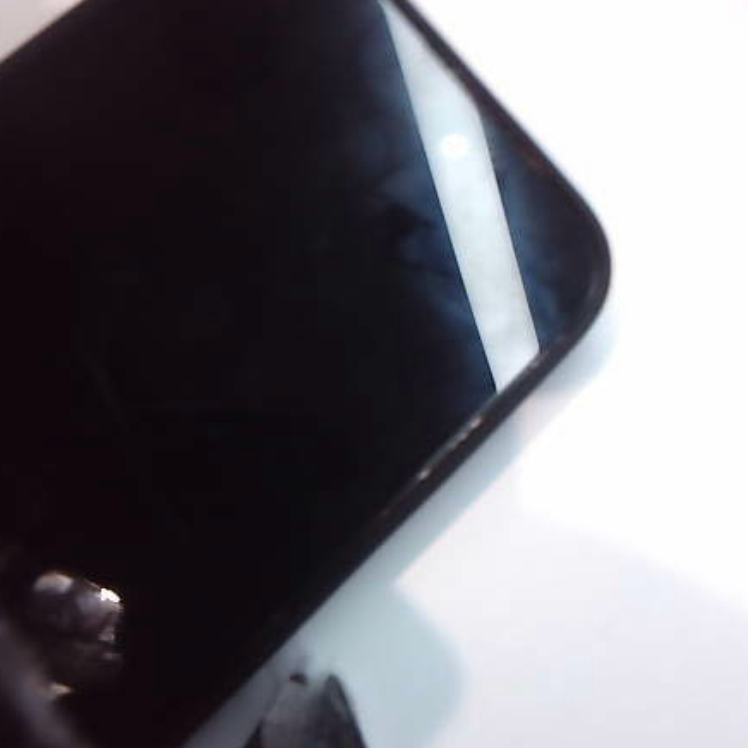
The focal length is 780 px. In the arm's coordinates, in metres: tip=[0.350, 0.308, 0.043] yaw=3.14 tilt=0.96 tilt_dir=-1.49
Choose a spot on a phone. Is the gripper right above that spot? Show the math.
Phone: at (184, 299)
Going straight down, the gripper lands at: (326, 684)
Offset right in the image ≈ -0.024 m
Offset up in the image ≈ 0.056 m
Image right, in the arm's axes = (cos(yaw), sin(yaw)) = (cos(3.14), sin(3.14)) = (-1.000, 0.002)
Image up, in the arm's axes = (-sin(yaw), cos(yaw)) = (-0.002, -1.000)
Move = offset right × image right + offset up × image up = -0.024 × (-1.000, 0.002) + 0.056 × (-0.002, -1.000) = (0.024, -0.056) m
New position = tip + move = (0.350, 0.308) + (0.024, -0.056) = (0.374, 0.252) m
Length of the move = √(0.024² + (-0.056)²) = 0.061 m
Lined up (within 0.02 m)? 0.061 ≥ 0.02, so no
